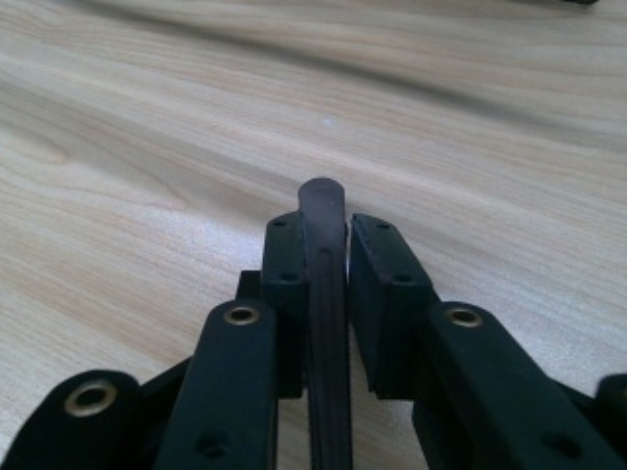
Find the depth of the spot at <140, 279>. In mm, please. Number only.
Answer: 115
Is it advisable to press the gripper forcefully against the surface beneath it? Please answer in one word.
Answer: No
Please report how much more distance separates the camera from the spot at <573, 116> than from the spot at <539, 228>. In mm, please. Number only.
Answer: 21
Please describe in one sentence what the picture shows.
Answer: The picture shows a black two-jawed gripper with a narrow, dark, round-ended object between its jaws, above a pale surface with a wood-grain pattern.
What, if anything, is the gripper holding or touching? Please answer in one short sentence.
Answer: A slim, dark object with a rounded end is between the gripper's jaws.
